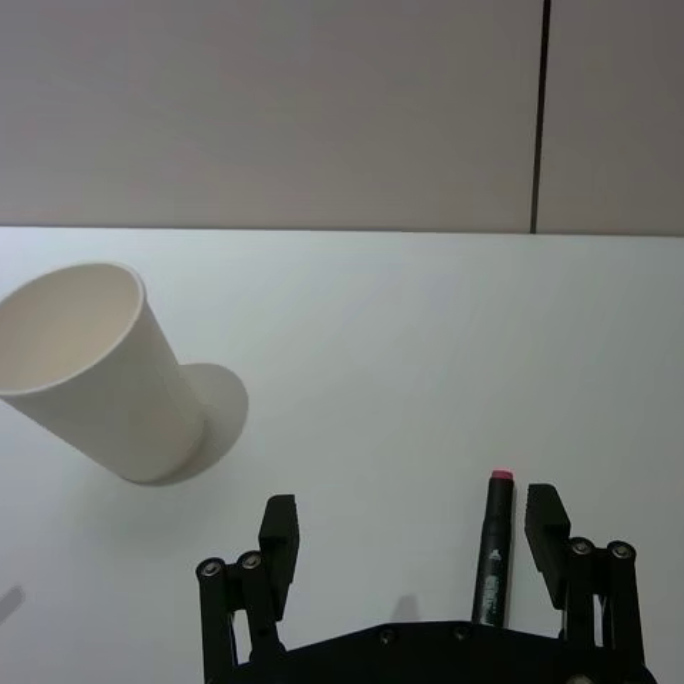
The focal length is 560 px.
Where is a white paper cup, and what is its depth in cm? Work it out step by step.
Location: (70, 349)
Endpoints: (5, 299), (202, 419)
Apparent size = sqrt((202 - 5)**2 + (419 - 299)**2) = 231 px
Actual size ~ 12.3 cm
Depth = focal length * actual size / apparent size = 560 * 12.3 / 231 = 29.8 cm
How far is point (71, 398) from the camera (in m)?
0.26
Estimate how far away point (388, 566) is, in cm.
29.7
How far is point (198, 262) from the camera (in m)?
0.47
